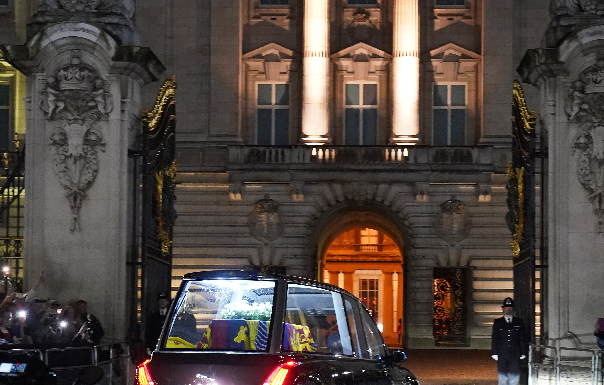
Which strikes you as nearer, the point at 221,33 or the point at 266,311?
the point at 266,311

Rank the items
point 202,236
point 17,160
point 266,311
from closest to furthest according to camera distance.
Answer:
point 266,311, point 17,160, point 202,236

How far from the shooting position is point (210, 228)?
4353 centimetres

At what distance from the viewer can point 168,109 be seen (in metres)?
19.5

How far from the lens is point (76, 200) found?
1765 centimetres

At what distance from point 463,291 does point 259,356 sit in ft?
103

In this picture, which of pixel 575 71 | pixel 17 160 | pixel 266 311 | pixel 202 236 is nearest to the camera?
pixel 266 311

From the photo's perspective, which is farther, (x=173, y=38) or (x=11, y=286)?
(x=173, y=38)

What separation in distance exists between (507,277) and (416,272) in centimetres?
301

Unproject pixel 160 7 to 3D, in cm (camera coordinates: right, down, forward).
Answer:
(-493, -646, 4554)

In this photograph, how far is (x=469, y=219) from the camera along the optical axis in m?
43.0

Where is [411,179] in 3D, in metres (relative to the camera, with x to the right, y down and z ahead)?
(3.64, -0.45, 43.11)

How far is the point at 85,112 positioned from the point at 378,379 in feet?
21.1

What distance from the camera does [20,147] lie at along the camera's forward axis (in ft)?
74.5

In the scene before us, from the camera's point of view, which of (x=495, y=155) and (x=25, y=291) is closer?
(x=25, y=291)

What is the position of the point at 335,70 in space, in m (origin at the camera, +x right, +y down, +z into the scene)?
(1.19, -4.36, 46.23)

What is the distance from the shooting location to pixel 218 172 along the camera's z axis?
4398 centimetres

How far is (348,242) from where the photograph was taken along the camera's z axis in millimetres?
49410

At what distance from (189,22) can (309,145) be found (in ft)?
20.9

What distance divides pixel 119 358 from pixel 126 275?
1.20 m

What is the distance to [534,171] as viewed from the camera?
18.4 metres

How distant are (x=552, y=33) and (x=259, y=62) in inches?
1138

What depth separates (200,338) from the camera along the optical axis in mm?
12017
